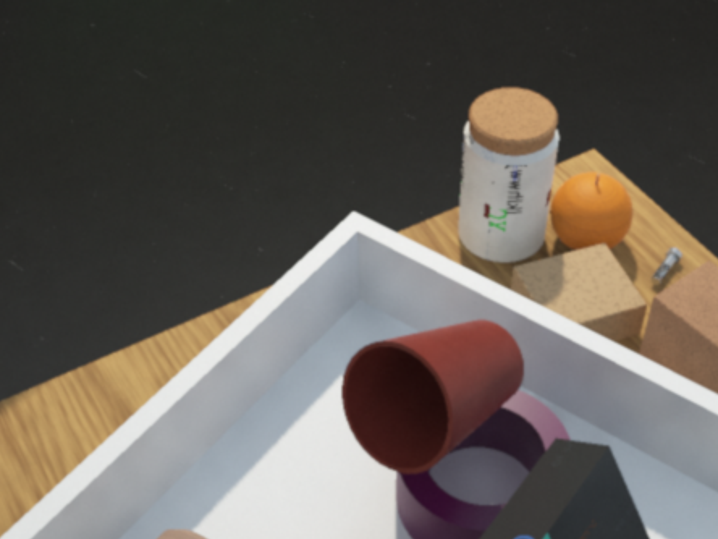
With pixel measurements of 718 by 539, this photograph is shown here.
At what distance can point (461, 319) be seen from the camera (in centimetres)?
80.4

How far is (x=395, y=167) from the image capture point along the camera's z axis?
2137 millimetres

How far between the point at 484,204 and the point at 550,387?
151 millimetres

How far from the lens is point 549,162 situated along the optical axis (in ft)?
2.729

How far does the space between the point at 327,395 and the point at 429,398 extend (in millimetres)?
107

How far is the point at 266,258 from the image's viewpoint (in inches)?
77.90

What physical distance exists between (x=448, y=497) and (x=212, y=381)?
17.0 cm

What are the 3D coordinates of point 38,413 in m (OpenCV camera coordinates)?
(-0.223, 0.100, 0.804)

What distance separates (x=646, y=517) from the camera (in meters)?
0.732

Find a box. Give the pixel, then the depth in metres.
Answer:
[584, 292], 0.829 metres

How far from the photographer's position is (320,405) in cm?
80.0

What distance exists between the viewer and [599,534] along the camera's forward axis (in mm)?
637

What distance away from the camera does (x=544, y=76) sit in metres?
2.323

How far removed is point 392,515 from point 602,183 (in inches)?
12.13

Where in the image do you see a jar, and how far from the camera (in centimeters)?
(506, 174), 82.5 centimeters

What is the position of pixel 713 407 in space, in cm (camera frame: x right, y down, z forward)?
(21.9, 8.5, 70.3)
